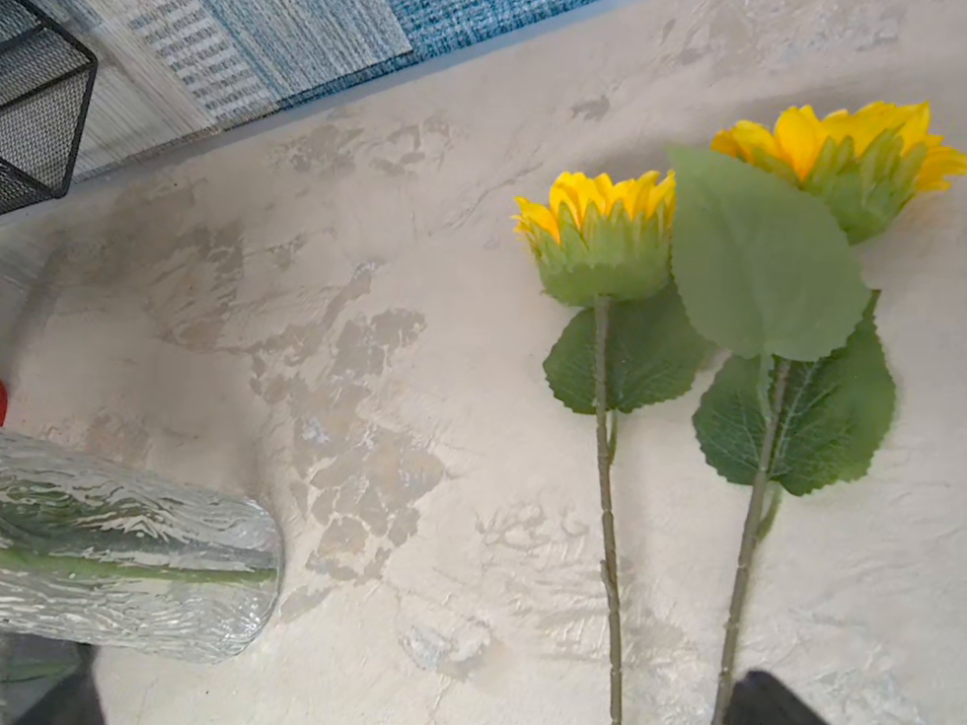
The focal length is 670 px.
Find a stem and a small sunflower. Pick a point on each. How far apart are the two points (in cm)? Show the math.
Stem: at (778, 391), depth ≈ 26.6 cm
Small sunflower: at (600, 231), depth ≈ 28.6 cm
Gap across the image ≈ 9.1 cm
Depth gap = 28.6 - 26.6 = 2.0 cm
Straight-line distance = √(gap across the image² + depth gap²) = √(9.1² + 2.0²) = 9.3 cm
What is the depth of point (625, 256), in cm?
28.7
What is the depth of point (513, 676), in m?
0.289
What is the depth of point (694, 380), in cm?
30.0
